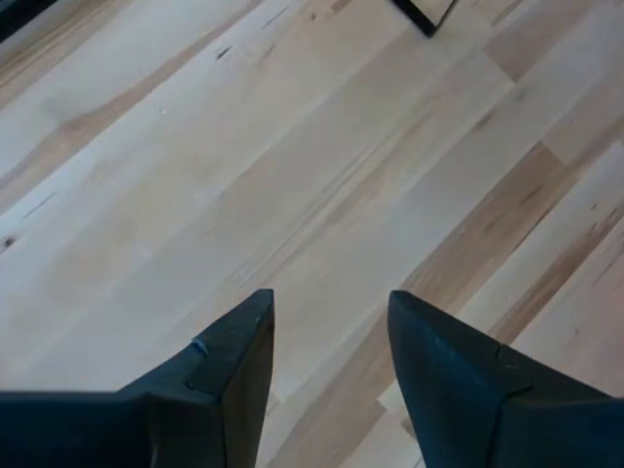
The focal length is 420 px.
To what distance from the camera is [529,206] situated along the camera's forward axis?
0.32 meters

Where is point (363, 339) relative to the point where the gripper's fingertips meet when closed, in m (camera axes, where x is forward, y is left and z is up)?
(0.186, -0.029, -0.054)

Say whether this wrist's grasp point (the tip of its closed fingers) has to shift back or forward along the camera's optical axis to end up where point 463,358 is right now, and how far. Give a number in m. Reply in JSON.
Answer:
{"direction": "back", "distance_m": 0.039}

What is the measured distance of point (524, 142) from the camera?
1.080ft

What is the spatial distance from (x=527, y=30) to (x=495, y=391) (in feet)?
1.21

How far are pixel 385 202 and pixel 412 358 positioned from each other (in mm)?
228

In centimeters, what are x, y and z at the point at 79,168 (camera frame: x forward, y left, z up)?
(28.7, 16.1, 4.6)

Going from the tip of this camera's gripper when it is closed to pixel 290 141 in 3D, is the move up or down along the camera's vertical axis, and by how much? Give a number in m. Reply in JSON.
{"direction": "up", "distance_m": 0.088}

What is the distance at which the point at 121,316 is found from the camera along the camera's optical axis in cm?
27.9

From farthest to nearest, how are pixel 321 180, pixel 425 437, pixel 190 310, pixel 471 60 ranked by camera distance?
pixel 471 60, pixel 321 180, pixel 190 310, pixel 425 437

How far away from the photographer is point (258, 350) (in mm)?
78

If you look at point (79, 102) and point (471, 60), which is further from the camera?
point (471, 60)

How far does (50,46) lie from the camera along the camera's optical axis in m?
0.29

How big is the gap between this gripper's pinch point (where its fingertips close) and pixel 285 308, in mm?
187

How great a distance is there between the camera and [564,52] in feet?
1.13

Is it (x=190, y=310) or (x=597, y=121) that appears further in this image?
(x=597, y=121)

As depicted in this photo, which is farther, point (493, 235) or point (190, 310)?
point (493, 235)

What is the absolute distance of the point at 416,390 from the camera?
88 millimetres

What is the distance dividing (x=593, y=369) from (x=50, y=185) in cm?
41.1

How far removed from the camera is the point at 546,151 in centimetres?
33.1

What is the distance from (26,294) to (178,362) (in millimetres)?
268

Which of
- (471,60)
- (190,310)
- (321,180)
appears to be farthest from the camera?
(471,60)

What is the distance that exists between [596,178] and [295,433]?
11.72 inches

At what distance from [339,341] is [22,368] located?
21.1cm

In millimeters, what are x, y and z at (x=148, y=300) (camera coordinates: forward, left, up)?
(283, 111, -46)

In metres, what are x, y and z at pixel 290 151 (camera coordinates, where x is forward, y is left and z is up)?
(0.306, 0.016, 0.060)

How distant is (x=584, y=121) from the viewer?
0.34 meters
